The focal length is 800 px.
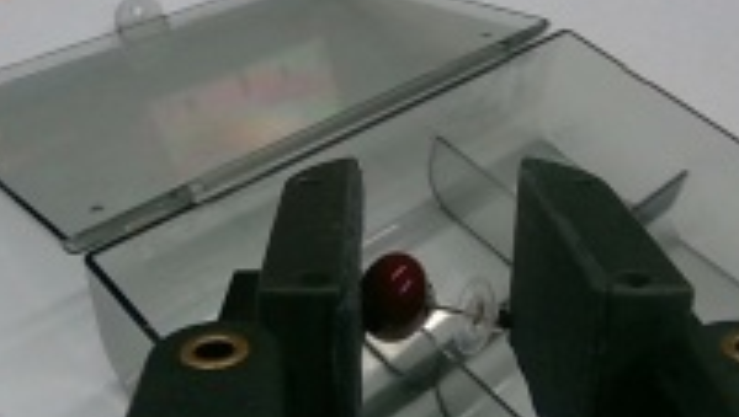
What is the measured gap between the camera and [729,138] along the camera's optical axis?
24.8 cm

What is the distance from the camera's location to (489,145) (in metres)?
0.289

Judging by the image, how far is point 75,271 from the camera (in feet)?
0.777

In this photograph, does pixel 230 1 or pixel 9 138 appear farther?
pixel 230 1

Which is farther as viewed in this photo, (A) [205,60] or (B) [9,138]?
(A) [205,60]

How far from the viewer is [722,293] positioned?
261 millimetres

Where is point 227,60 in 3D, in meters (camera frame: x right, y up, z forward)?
(-0.055, 0.056, 0.315)

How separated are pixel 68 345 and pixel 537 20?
0.186 meters

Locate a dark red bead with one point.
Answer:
(397, 297)

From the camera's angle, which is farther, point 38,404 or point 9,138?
point 9,138

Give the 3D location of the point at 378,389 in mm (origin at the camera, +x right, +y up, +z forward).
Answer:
(3, -49, 214)

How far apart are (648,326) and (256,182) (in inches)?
5.68

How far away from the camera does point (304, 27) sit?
340 millimetres

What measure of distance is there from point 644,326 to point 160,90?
246mm

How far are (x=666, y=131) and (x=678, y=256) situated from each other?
43mm

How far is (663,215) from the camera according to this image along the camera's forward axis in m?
0.272

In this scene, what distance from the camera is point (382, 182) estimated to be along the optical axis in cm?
25.9

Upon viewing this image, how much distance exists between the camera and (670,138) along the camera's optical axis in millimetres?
263
